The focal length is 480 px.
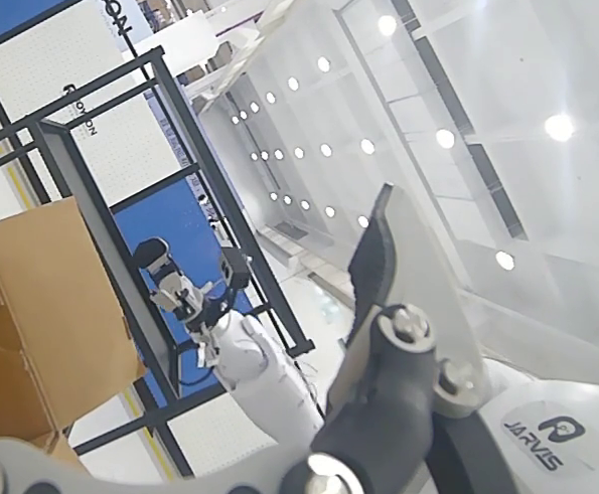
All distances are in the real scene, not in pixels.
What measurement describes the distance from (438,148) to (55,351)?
683.4cm

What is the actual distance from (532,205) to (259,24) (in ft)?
13.02

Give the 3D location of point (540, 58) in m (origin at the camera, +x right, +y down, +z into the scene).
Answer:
(2.303, -1.831, 5.225)

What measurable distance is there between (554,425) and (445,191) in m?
6.85

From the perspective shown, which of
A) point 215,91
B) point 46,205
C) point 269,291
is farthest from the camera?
point 215,91

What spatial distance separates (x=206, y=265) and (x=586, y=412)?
9.531 feet

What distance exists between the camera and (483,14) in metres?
5.31

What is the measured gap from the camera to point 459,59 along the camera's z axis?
587.2cm

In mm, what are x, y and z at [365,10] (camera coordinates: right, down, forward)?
(886, -2967, 6211)

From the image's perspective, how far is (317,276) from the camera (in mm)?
7032

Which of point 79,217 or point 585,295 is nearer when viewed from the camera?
point 79,217

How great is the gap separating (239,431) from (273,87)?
503.7 centimetres

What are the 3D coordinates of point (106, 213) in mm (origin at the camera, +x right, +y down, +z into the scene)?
(-544, -85, 1328)

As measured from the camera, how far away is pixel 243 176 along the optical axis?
286.87 inches

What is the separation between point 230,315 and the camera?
799mm

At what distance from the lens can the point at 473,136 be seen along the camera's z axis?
252.11 inches

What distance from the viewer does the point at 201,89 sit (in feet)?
22.03

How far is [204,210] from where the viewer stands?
325.5 cm

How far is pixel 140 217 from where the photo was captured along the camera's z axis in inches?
124.85

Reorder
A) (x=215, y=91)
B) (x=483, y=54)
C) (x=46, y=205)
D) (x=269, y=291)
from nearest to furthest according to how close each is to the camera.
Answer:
(x=46, y=205) < (x=269, y=291) < (x=483, y=54) < (x=215, y=91)

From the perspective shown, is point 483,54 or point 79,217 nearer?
point 79,217

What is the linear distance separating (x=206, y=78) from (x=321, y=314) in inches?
139.44

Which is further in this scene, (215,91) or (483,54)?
(215,91)
